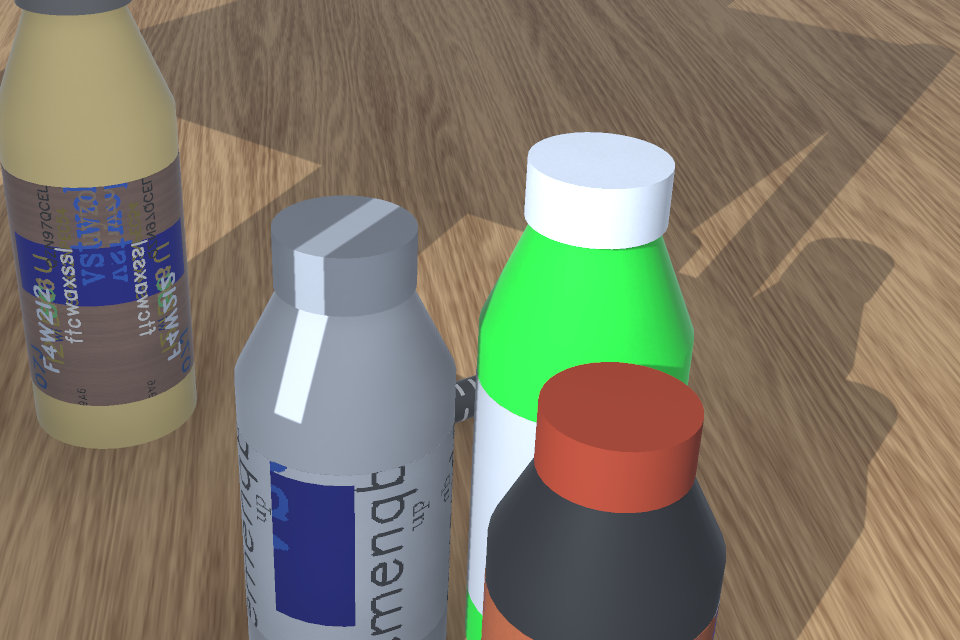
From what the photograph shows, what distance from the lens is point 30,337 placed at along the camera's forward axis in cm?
38.8

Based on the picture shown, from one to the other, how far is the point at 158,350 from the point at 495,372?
14.1cm

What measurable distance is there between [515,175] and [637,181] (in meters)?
0.322

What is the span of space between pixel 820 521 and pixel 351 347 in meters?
0.171

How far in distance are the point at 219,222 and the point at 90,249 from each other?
6.67 inches

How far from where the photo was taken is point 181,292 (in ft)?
1.288

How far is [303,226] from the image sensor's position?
0.275 metres

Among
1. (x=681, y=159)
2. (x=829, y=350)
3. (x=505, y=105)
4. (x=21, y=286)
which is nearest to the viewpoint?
(x=21, y=286)

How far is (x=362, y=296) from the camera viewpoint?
0.268 meters

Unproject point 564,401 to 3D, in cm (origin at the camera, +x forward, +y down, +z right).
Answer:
(24.5, 1.5, 1.5)

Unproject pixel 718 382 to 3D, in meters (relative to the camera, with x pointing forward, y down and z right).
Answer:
(0.443, 0.020, 0.078)

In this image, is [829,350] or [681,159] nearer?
[829,350]

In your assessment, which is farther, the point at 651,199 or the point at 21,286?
the point at 21,286

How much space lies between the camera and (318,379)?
27.2 cm

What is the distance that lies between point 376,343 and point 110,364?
5.45 inches

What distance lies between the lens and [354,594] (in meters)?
0.293

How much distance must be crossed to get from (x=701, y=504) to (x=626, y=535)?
0.019 meters

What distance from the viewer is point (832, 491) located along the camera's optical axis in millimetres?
393

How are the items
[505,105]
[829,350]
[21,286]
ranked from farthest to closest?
1. [505,105]
2. [829,350]
3. [21,286]

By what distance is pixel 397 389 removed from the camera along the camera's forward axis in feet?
0.904

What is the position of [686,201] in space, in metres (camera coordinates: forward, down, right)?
(0.570, -0.050, 0.087)

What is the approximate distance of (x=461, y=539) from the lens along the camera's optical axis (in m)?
0.367

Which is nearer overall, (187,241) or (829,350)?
(829,350)
